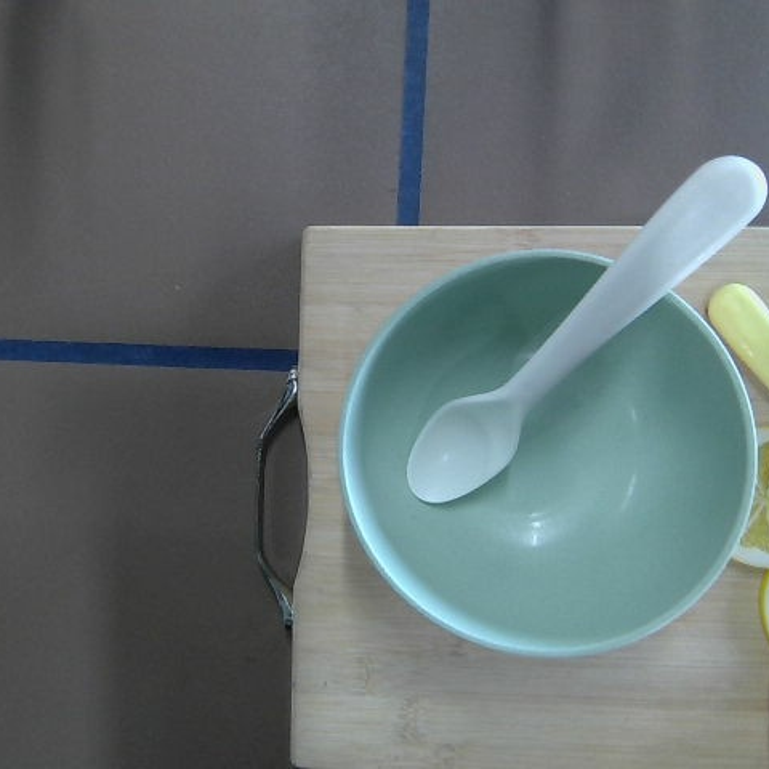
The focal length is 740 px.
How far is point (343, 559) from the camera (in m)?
0.33
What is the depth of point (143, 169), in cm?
34.8
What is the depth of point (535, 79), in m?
0.34
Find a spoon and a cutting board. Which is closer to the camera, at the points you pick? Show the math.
Spoon: at (468, 439), depth ≈ 28.5 cm
Cutting board: at (394, 692), depth ≈ 32.2 cm
Compare the depths: 28.5 < 32.2
Closer: spoon
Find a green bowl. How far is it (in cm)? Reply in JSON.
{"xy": [614, 516], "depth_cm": 28.1}
